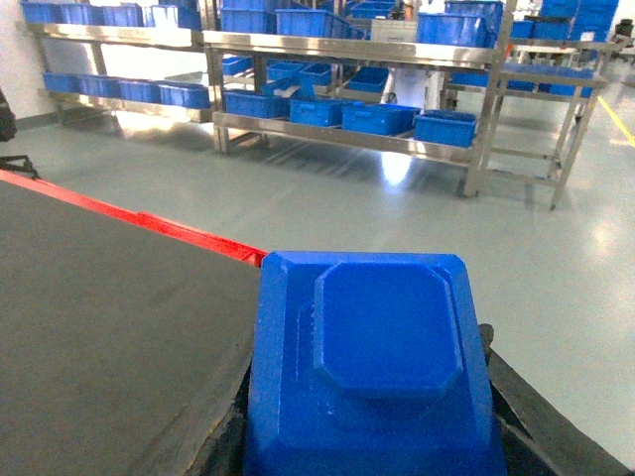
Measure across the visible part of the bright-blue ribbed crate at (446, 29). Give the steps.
Real size ~ 37.9 cm
Endpoints: (418, 28), (486, 32)
Apparent size = sqrt((486 - 418)**2 + (32 - 28)**2) = 68 px
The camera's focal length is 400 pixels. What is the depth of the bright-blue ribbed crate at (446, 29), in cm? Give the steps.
Depth = focal length * real size / apparent size = 400 * 37.9 / 68 = 222.9 cm
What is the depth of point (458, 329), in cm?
7.2
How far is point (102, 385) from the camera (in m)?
0.338
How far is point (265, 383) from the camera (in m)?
0.070
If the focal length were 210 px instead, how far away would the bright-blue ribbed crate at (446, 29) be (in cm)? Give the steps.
Depth = focal length * real size / apparent size = 210 * 37.9 / 68 = 117.0 cm
